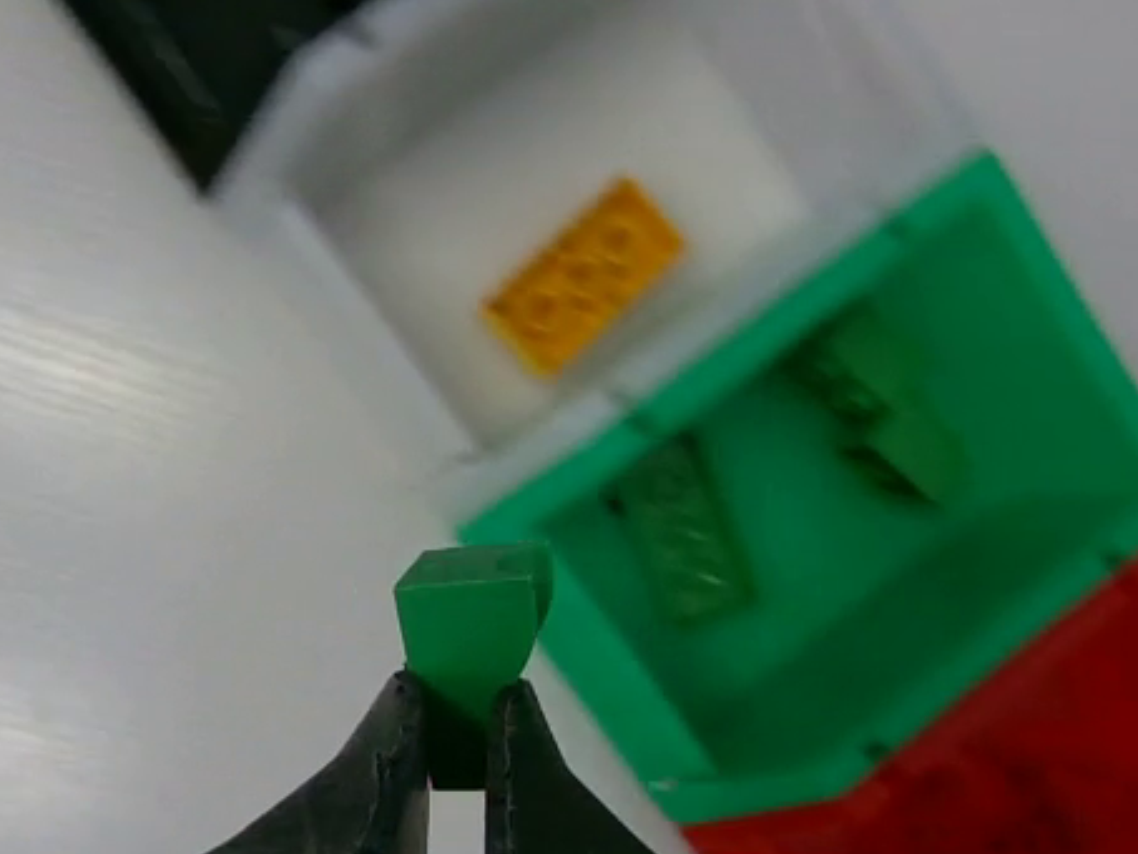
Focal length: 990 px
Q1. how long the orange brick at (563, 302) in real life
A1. 2.6 in

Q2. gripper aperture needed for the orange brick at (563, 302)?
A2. 1.2 in

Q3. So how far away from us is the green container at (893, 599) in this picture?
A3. 13.3 in

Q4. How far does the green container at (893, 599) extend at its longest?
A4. 7.1 in

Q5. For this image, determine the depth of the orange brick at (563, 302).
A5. 12.2 in

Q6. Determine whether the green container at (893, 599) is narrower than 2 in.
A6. nope

